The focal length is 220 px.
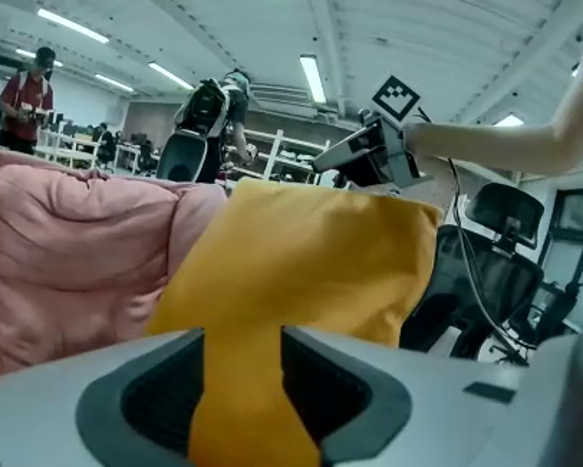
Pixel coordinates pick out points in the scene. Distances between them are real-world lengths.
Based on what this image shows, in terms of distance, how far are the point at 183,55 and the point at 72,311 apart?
4.65 metres

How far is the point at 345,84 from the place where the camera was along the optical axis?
3.12 meters

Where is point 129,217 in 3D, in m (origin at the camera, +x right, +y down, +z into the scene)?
(-0.305, -0.028, 0.339)

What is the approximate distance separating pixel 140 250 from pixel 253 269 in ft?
0.84

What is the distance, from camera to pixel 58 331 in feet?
0.71

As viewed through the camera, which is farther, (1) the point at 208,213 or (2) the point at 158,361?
(1) the point at 208,213

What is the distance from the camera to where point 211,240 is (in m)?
0.32

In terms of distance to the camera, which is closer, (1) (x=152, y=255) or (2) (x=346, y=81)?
(1) (x=152, y=255)

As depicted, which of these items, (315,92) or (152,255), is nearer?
(152,255)

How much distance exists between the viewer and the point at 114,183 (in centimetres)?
32.6

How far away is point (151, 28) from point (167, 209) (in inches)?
156.75

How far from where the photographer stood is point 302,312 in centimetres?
25.2

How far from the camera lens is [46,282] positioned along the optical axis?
21.2 cm

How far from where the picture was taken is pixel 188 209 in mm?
446

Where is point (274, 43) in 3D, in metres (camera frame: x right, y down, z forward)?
(-0.103, -2.656, 2.442)

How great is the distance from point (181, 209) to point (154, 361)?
17.44 inches

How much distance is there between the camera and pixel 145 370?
0.05 meters

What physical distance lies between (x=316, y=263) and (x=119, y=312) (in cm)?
37.2

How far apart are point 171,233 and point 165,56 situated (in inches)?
189.28

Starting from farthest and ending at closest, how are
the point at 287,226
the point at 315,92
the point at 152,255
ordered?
the point at 315,92
the point at 152,255
the point at 287,226

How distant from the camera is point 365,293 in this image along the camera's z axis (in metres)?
0.25

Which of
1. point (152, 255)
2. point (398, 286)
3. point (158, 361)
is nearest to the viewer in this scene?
point (158, 361)

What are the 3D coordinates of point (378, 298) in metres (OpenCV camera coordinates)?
(0.101, 0.074, 0.247)
